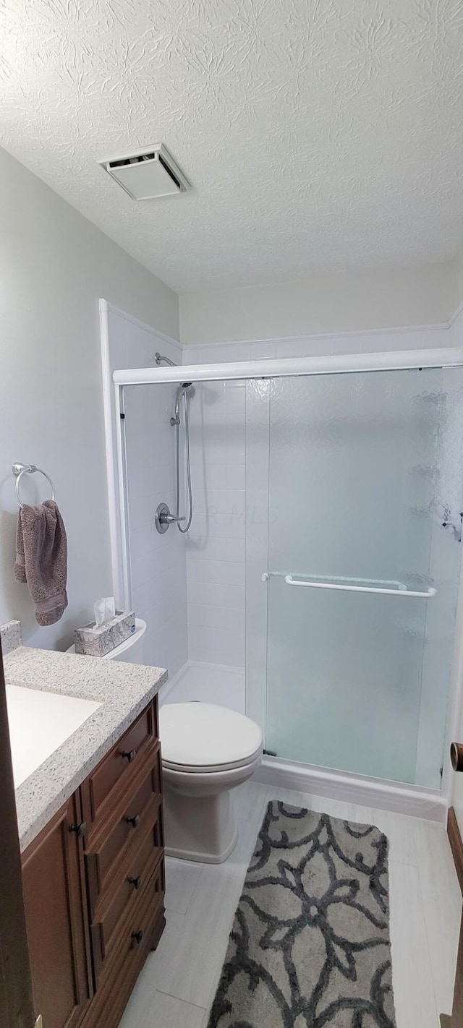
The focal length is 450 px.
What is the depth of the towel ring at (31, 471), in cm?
137.3
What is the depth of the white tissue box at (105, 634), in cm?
157.1
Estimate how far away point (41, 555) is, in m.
1.37
